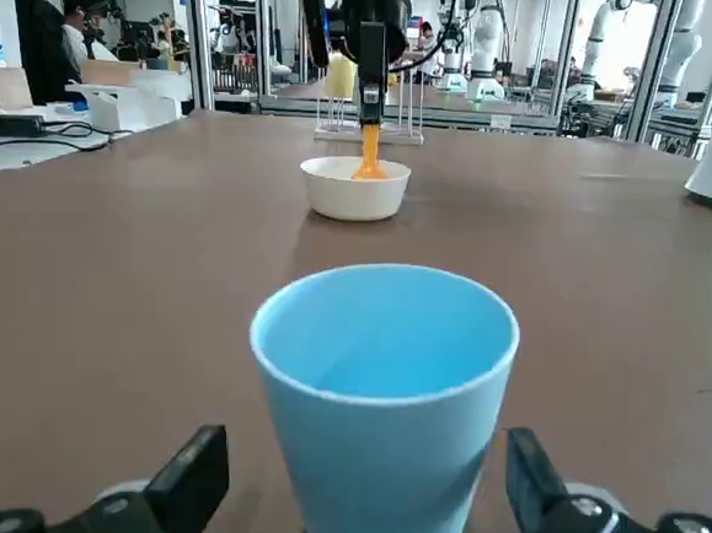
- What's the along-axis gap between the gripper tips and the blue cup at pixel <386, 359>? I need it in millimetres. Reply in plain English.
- To be level with the blue cup at pixel <386, 359>, the gripper must still advance 19 mm.
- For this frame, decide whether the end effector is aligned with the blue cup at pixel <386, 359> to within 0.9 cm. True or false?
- false
